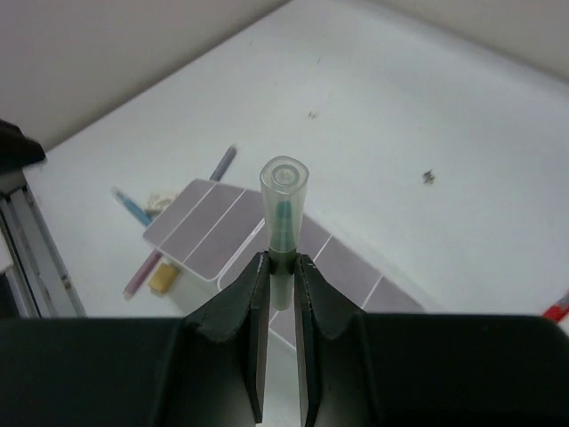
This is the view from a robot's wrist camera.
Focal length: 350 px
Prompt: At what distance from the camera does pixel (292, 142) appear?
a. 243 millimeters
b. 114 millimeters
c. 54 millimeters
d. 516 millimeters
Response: d.

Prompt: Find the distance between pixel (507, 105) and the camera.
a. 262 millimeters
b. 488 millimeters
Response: b.

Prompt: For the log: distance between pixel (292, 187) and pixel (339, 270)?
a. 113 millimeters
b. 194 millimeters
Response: b.

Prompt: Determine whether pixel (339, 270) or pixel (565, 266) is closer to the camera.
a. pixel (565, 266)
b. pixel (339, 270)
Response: b.

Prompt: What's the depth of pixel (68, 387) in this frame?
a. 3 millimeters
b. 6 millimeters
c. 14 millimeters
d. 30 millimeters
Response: d.

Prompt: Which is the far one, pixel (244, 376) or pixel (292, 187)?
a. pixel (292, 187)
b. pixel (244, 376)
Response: a.

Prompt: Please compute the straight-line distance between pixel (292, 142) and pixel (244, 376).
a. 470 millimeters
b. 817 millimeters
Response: a.

